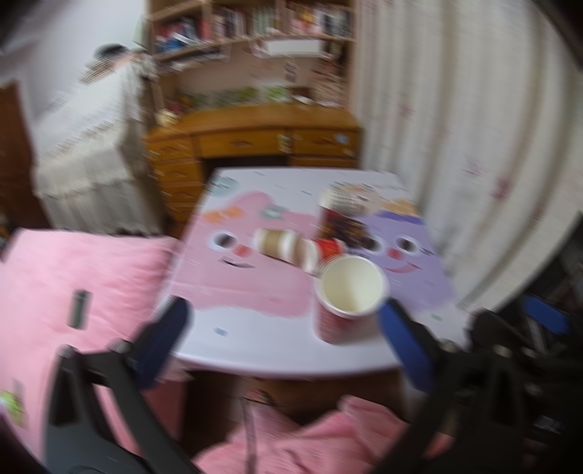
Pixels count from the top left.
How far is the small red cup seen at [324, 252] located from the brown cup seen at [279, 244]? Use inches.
4.4

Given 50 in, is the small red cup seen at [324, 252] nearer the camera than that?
yes

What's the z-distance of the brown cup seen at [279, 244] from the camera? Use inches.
21.7

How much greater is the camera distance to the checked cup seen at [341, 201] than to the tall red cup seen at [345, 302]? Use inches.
12.1

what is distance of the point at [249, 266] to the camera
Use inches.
23.3

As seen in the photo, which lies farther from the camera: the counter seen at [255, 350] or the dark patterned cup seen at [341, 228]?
dark patterned cup

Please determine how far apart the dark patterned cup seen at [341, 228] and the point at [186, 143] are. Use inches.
54.8

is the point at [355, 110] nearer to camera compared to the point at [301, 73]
yes

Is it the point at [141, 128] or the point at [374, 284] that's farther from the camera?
point at [141, 128]

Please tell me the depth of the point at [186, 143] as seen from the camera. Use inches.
56.5

